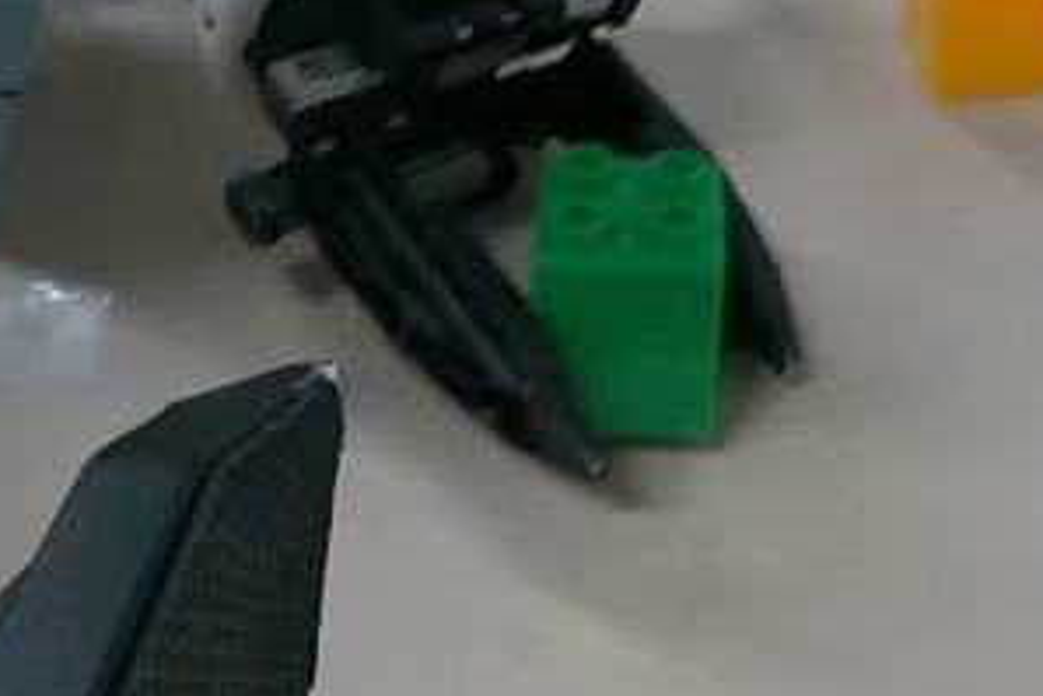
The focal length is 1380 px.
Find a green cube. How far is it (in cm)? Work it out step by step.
Position in the image: (628, 236)
Opposite edges: (620, 433), (634, 157)
Size in the image = √((634 − 620)² + (433 − 157)²) = 276 px
Physical size ≈ 4.6 cm
Depth = focal length × physical size ÷ size in the image = 1380 × 4.6 ÷ 276 = 23.0 cm
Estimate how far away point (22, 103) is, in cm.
31.4
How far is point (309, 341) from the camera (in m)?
0.26
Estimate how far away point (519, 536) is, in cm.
22.7
